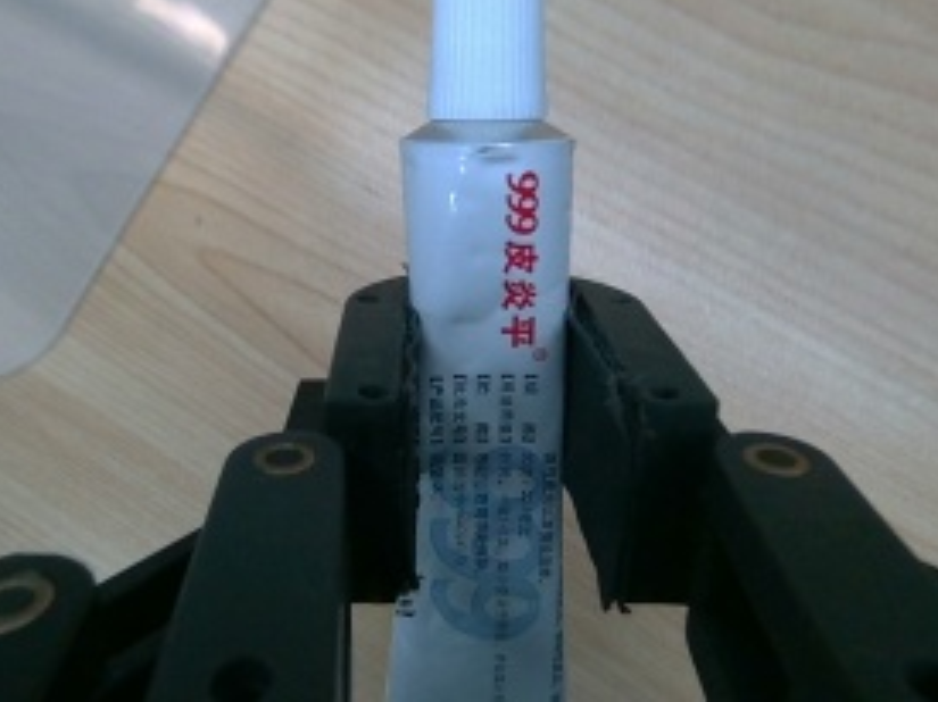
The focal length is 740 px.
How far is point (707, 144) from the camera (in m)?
0.175
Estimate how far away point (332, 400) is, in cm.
7.6
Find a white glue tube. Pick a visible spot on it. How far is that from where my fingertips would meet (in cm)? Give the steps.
Where the fingertips would meet: at (483, 335), depth ≈ 11.2 cm
White glue tube: at (482, 158), depth ≈ 8.7 cm
Forward = object depth - fingertip depth = 8.7 - 11.2 = -2.5 cm
Right of the fingertips ≈ -0.2 cm
Down from the fingertips ≈ -2.2 cm
Distance = √(forward² + right² + down²) = √((-2.5)² + (-0.2)² + (-2.2)²) = 3.3 cm
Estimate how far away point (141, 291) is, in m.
0.186
